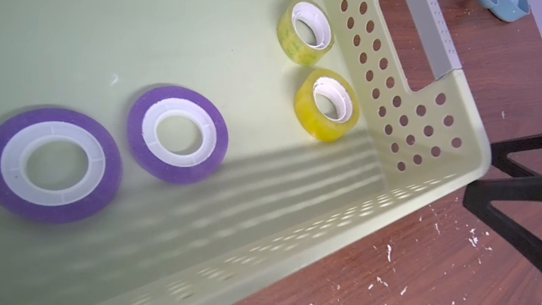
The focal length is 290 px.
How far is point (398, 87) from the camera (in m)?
0.23
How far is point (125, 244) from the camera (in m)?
0.15
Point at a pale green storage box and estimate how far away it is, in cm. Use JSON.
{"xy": [47, 4], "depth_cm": 15.5}
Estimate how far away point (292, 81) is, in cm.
22.8
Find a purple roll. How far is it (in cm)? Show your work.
Position in the image: (38, 127)
Edges: (51, 107), (51, 223)
Span in pixels = 223 - 107 = 116 px
True span ≈ 5.3 cm
Depth = focal length * true span / span in pixels = 290 * 5.3 / 116 = 13.2 cm
